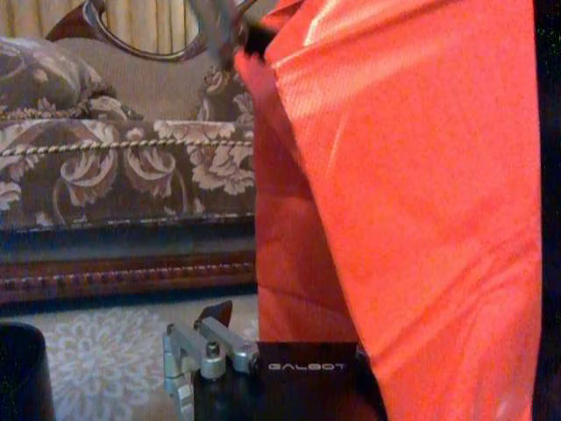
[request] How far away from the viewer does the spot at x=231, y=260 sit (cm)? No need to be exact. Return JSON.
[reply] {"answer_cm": 98}
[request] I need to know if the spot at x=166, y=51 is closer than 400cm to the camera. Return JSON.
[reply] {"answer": true}
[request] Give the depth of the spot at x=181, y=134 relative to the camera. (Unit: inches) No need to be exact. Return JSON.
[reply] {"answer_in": 32}
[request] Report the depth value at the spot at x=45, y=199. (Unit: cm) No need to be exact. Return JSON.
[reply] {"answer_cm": 73}
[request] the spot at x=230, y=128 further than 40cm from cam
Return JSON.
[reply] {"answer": true}
